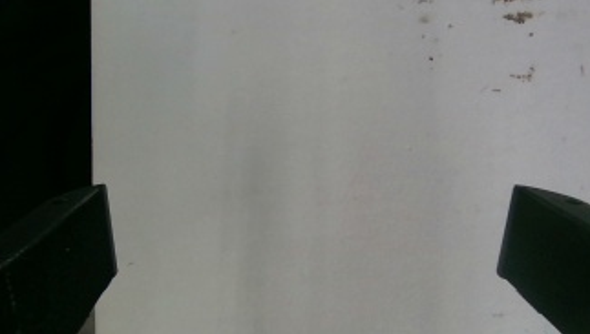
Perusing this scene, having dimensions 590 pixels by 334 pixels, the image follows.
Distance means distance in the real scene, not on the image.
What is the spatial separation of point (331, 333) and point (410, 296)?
0.158 feet

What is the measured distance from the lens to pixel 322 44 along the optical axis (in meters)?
0.222

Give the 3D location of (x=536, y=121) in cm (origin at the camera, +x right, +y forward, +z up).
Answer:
(13.5, 23.3, 2.6)

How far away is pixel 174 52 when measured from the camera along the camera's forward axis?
8.39 inches

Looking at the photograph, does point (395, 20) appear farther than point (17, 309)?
Yes

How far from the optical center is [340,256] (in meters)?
0.220

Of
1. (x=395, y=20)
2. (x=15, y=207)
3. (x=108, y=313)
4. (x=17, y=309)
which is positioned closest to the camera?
(x=17, y=309)

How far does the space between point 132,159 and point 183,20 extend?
0.081 metres

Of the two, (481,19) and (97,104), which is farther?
(481,19)

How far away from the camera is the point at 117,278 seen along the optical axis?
20.7 cm

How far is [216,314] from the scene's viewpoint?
0.695 ft

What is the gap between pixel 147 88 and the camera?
21.1 centimetres

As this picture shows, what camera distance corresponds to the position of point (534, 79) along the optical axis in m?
0.234

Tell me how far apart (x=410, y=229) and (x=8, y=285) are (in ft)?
0.653

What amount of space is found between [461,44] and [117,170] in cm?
20.2

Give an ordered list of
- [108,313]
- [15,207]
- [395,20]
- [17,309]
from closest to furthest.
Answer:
[17,309] → [108,313] → [395,20] → [15,207]

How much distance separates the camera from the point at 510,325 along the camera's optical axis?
0.229 metres

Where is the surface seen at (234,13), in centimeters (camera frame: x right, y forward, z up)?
(-3.3, 21.7, 8.4)

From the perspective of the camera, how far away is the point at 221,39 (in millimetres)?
216

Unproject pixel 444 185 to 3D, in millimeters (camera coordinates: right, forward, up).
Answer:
(83, 227, -10)

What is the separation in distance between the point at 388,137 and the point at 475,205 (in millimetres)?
62

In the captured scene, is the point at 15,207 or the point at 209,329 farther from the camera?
the point at 15,207

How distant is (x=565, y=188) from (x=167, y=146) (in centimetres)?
22.4
